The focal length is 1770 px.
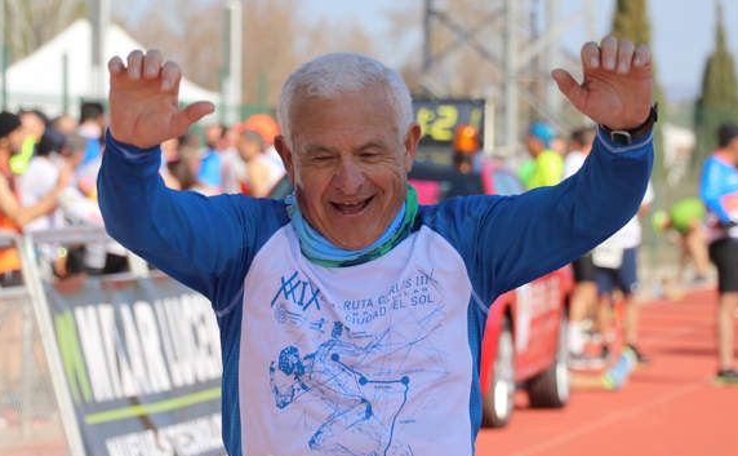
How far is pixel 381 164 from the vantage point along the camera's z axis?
3627mm

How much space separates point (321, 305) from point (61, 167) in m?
8.12

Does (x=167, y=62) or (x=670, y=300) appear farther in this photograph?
(x=670, y=300)

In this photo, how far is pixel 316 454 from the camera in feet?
11.9

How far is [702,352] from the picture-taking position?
59.4 feet

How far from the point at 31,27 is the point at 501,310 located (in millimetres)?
38771

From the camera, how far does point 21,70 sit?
29.1m

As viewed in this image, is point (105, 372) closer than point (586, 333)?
Yes

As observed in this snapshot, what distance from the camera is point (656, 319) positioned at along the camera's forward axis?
2162 centimetres

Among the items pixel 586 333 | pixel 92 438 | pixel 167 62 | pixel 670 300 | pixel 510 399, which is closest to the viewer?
pixel 167 62

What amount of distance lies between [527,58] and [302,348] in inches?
847

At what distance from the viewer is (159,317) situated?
9317 millimetres

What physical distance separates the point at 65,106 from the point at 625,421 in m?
8.41

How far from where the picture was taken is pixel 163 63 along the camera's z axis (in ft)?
11.3

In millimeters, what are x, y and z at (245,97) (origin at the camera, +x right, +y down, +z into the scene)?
(-4190, -4431, 59868)

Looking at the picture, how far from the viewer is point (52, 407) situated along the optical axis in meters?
8.32

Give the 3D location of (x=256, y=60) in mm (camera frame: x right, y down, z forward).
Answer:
(-4174, -6203, 65074)

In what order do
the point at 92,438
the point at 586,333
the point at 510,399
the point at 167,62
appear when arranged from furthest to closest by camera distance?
1. the point at 586,333
2. the point at 510,399
3. the point at 92,438
4. the point at 167,62

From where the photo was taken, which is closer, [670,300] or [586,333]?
[586,333]

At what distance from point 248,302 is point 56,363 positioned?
484cm

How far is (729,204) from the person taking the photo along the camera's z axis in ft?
47.3

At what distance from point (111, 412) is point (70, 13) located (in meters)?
42.1

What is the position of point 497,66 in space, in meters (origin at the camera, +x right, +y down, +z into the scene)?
(1.90, -2.38, 26.10)
